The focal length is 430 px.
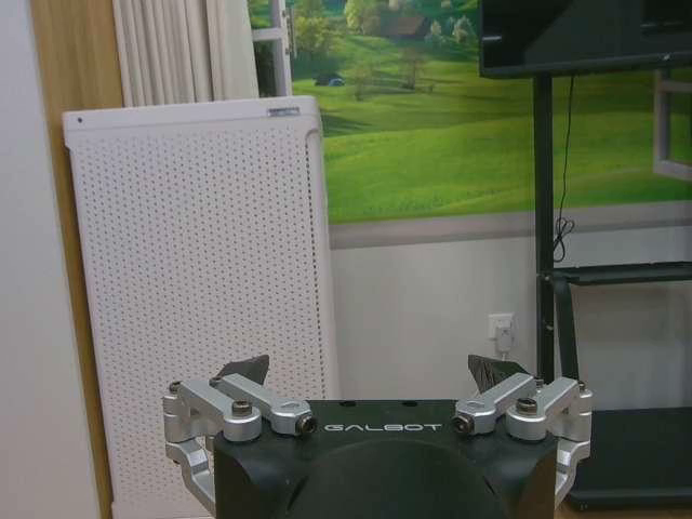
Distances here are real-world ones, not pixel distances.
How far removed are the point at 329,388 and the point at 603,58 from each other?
109.5cm

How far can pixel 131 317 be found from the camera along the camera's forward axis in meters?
0.944

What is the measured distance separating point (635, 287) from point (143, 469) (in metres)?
1.555

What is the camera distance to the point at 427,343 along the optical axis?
1443mm

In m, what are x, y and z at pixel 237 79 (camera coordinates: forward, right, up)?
(1.233, -0.318, 0.539)

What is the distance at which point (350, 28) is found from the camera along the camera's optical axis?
1.326m

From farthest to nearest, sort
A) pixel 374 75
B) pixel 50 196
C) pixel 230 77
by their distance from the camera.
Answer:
pixel 374 75, pixel 230 77, pixel 50 196

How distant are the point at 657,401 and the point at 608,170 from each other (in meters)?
0.816

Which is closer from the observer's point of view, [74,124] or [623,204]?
[74,124]

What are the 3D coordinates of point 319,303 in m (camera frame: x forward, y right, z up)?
(0.954, -0.061, -0.086)

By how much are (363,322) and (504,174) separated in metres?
0.667

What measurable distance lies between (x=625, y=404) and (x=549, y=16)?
126.3 centimetres

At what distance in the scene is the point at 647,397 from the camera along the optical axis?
57.28 inches

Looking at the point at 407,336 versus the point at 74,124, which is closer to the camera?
the point at 74,124

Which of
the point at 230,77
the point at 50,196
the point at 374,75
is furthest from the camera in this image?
the point at 374,75

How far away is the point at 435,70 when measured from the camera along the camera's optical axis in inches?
52.64

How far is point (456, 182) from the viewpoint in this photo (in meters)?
1.376

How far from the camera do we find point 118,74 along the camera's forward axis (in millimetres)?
1191

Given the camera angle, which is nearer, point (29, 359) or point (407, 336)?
point (29, 359)

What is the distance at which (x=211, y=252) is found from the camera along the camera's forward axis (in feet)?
3.045

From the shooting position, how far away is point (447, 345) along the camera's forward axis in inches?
56.84

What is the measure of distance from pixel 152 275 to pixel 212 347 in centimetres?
20.6

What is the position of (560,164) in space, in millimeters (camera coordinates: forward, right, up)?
(1365, 690, 322)
